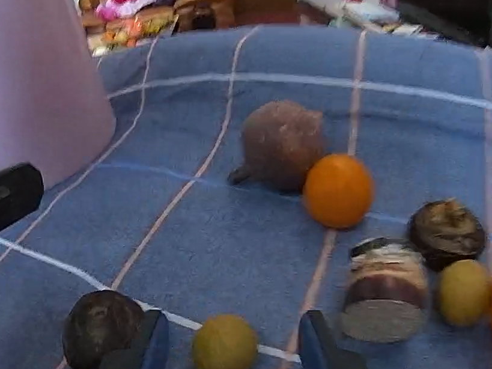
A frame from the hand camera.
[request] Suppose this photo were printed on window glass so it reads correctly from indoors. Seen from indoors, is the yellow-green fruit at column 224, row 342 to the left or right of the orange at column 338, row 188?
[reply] Left
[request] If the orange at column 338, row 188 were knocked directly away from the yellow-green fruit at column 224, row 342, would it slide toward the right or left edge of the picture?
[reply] Right
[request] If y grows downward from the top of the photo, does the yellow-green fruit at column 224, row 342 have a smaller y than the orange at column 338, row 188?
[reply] No
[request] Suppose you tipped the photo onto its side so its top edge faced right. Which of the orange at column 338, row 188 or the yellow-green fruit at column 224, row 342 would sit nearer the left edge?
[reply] The yellow-green fruit
